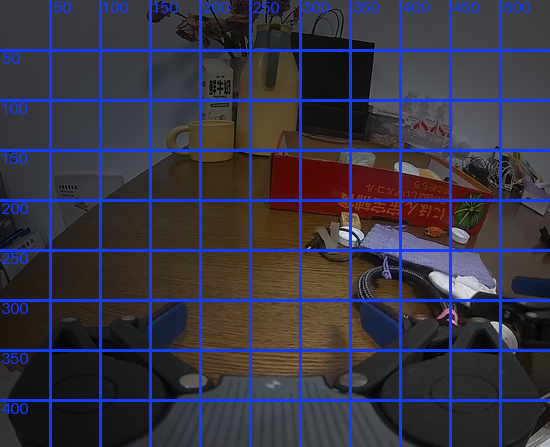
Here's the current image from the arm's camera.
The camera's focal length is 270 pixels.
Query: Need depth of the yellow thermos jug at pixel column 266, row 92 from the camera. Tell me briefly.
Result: Somewhere near 531 mm.
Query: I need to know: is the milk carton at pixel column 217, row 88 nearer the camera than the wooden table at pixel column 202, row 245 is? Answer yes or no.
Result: no
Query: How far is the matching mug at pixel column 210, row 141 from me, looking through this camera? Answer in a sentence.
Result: It's roughly 513 mm from the lens.
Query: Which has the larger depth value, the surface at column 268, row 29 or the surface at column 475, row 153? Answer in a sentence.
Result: It would be the surface at column 475, row 153.
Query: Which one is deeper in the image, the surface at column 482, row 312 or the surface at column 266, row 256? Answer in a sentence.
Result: The surface at column 266, row 256 is further away.
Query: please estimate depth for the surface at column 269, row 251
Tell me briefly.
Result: 265 mm from the camera.
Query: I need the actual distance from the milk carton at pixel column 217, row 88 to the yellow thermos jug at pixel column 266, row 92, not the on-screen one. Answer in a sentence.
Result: They're about 161 mm apart.
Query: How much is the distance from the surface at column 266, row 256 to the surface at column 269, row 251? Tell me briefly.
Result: Around 9 mm.
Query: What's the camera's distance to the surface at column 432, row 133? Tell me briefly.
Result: Roughly 718 mm from the viewpoint.
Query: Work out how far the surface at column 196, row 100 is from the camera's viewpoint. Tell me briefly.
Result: Depth: 788 mm.
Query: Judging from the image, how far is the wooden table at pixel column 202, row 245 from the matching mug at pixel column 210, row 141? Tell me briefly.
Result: About 315 mm apart.
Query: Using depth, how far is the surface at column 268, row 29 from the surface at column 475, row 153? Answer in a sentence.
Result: It's about 811 mm.
